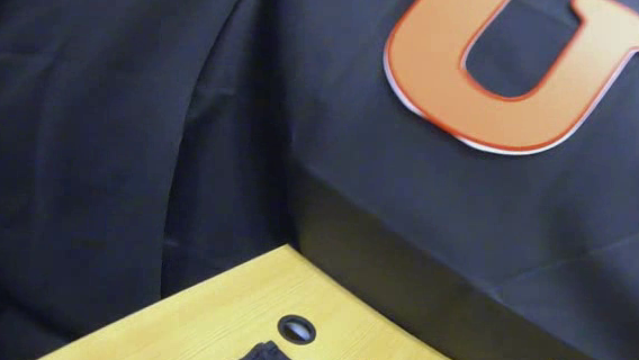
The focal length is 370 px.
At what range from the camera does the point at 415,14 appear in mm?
417

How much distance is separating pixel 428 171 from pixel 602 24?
0.302 meters

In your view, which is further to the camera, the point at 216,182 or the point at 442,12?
the point at 216,182

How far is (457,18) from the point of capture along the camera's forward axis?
0.388 metres

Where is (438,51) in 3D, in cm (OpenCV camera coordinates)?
(13.0, -18.4, 40.3)

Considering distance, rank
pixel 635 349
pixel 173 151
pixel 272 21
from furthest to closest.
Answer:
pixel 173 151 > pixel 272 21 > pixel 635 349

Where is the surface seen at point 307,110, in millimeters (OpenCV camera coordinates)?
(-22, -111, 515)

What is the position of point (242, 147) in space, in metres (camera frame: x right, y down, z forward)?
(-0.140, -0.065, 0.633)

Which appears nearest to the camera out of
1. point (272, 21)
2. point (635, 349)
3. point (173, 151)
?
point (635, 349)

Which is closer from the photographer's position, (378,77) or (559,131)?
(559,131)

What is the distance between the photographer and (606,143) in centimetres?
29.9

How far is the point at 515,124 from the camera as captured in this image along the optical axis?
1.171ft

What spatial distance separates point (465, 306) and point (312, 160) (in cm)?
31.4

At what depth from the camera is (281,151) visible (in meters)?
0.563

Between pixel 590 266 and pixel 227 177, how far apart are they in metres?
0.605

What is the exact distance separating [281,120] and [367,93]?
0.150 metres

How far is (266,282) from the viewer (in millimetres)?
546

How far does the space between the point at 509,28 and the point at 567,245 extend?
30.8cm

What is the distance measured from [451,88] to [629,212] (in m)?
0.269

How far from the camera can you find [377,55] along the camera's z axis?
44.9 cm

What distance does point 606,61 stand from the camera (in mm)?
291

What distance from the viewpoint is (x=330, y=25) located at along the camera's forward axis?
0.484 metres

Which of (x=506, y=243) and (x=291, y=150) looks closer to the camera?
(x=506, y=243)
